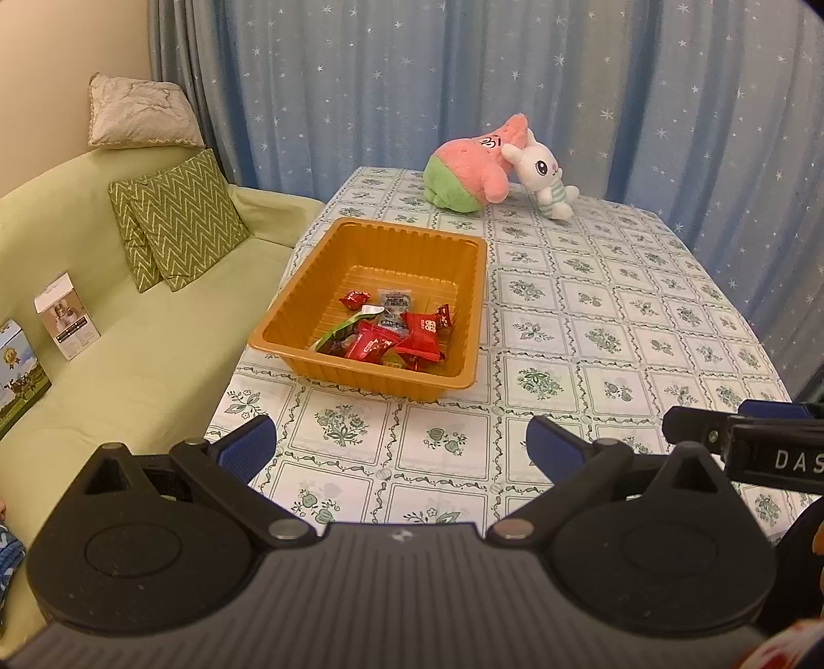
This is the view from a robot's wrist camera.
[request] In this wrist-camera image, is the white bunny plush seen at [543, 177] farther from the camera than the orange tray seen at [476, 287] or closer to it?
[reply] Farther
[request] Measured from the camera, is the pink plush seen at [471, 172] closer or farther than the orange tray seen at [476, 287]?
[reply] Farther
[request] Does the orange tray seen at [476, 287] span less than 100 mm in width?
[reply] No
[request] Which way sideways should the white bunny plush seen at [543, 177] move so that it sits halfway across the photo horizontally?
[reply] Left
